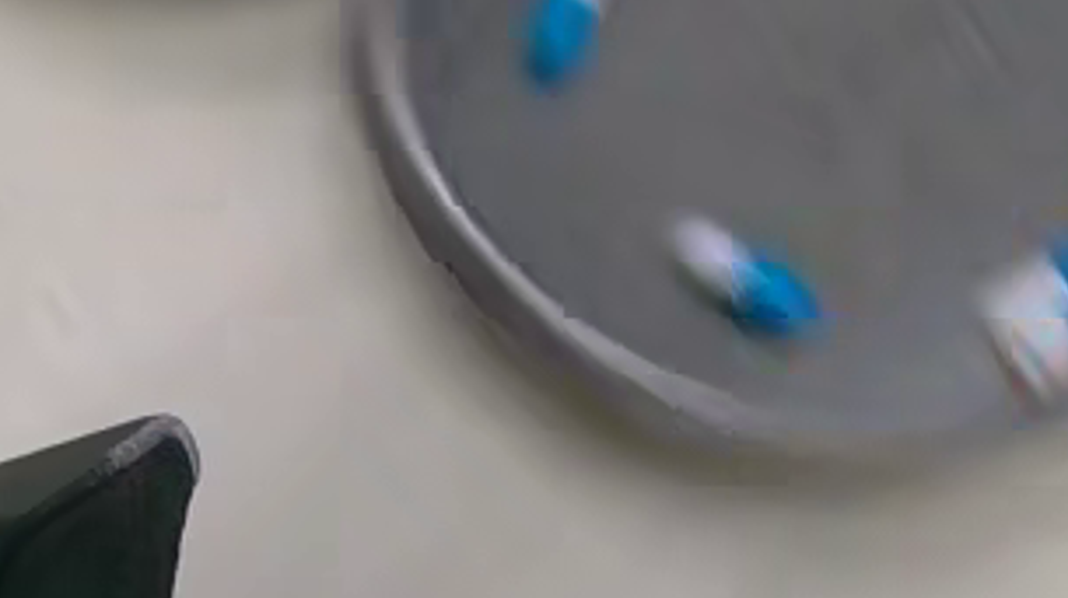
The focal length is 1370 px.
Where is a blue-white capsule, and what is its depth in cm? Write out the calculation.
Position in the image: (768, 302)
Endpoints: (681, 225), (807, 331)
Size in pixels = sqrt((807 - 681)^2 + (331 - 225)^2) = 165 px
Physical size ≈ 2.3 cm
Distance = focal length * physical size / size in pixels = 1370 * 2.3 / 165 = 19.1 cm
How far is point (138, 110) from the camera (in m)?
0.181
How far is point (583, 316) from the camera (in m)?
0.180
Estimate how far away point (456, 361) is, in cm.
17.7
